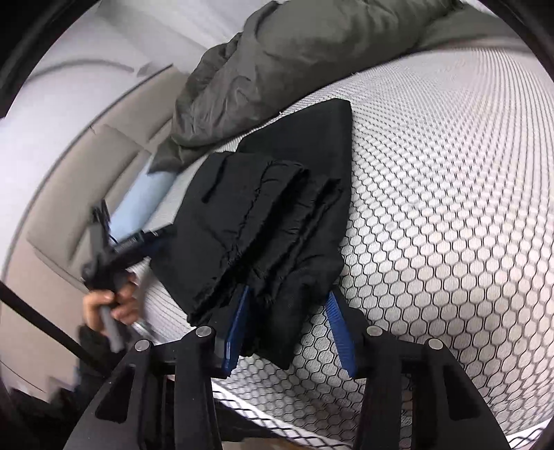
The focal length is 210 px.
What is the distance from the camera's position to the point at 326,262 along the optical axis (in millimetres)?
141

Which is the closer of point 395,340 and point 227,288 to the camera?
point 395,340

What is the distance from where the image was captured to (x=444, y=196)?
0.124 meters

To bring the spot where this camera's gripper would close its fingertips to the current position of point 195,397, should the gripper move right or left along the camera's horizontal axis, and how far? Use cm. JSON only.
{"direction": "left", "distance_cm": 2.7}

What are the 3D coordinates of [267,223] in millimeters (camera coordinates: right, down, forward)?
(-14, -12, 171)

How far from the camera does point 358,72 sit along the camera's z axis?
382 millimetres

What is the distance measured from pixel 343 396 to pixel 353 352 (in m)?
0.065

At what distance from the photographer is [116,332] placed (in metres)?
0.241

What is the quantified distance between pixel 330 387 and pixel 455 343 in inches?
3.18

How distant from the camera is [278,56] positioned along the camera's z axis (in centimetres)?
38.5

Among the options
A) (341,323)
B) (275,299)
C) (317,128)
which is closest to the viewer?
(341,323)

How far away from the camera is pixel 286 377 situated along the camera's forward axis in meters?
0.133

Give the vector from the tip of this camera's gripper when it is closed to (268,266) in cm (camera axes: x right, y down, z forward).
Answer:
(-1.3, -1.6, 2.4)

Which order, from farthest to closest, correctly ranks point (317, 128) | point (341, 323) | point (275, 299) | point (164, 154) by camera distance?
point (164, 154)
point (317, 128)
point (275, 299)
point (341, 323)

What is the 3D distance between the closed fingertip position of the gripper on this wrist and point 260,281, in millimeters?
28

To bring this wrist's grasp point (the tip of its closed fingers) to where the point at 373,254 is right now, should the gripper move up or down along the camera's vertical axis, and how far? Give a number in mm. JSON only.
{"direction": "up", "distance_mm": 25}

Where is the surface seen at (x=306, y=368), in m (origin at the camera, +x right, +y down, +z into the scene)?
(0.015, 0.089, 0.126)

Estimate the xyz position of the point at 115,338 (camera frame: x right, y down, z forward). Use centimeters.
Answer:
(-27.2, 16.2, 23.3)

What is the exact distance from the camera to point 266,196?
0.181m

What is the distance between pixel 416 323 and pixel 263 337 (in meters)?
0.101

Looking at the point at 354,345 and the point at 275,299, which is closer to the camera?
the point at 354,345

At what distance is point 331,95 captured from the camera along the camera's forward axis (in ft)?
1.230

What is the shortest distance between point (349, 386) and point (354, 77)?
1.838 feet

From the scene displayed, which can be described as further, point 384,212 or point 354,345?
point 384,212

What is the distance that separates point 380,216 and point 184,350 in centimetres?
15.5

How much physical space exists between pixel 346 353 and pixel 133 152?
5.139 feet

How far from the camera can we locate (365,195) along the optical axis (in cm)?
17.7
